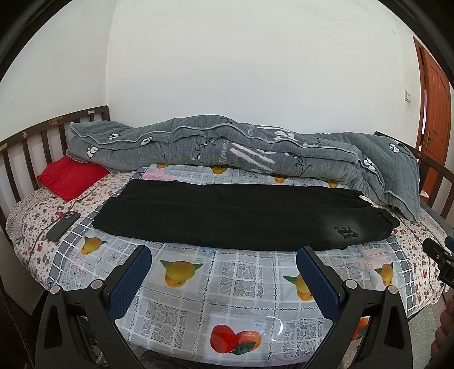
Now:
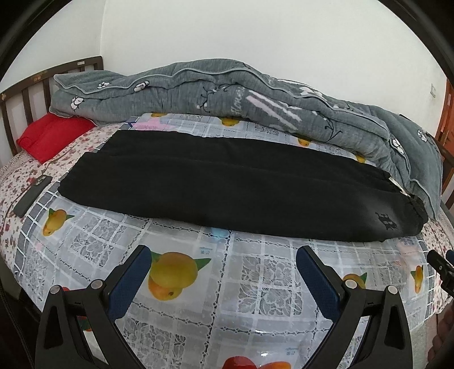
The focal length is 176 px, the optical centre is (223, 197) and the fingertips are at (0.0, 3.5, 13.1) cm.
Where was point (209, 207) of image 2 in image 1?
[203, 233]
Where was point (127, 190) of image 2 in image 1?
[146, 225]
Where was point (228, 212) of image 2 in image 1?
[215, 237]
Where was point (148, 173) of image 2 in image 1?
[160, 213]
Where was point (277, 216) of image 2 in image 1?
[248, 237]
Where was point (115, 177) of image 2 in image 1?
[136, 216]
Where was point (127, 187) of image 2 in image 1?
[146, 223]
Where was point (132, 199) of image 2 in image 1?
[151, 231]
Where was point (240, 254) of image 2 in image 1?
[222, 261]
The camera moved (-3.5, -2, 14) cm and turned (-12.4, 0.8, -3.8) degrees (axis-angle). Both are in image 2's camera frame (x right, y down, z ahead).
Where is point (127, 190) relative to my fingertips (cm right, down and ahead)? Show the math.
Match in image 1: (146, 225)
Lens distortion: too large to triangulate
Depth by eye ≈ 26.2 cm
Right of the camera ≈ -16.0 cm
Down from the camera ≈ -1.2 cm
Offset = (right, down, depth) − fingertips = (-16.0, -1.2, 26.2) − (0.0, 3.5, 13.1) = (-16.0, -4.7, 13.1) cm
Between the fingers? no
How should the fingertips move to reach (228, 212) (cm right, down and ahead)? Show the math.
Match in image 1: (215, 237)
Lens distortion: small
Corrected for the turn = (215, 237) rotated by (12.4, -0.8, 3.8) degrees = (211, 198)
Shift in x = 211 − 228 = -17 px
Pixels from centre = 211 − 223 = -12 px
Depth = (focal length × move right − pixels from centre × move ahead) / shift = (176 × (-3.5) − (-12) × 14) / (-17) = (-616 − (-168)) / (-17) = -448 / (-17) = 26.4 cm
Right of the camera = (x − centre x) × depth / focal length = (228 − 223) × 26.4 / 176 = 0.8 cm
Down from the camera = (y − centre y) × depth / focal length = (212 − 197) × 26.4 / 176 = 2.2 cm
Offset = (right, down, depth) − fingertips = (0.8, 2.2, 26.4) − (0.0, 3.5, 13.1) = (0.8, -1.3, 13.3) cm
Between the fingers? no
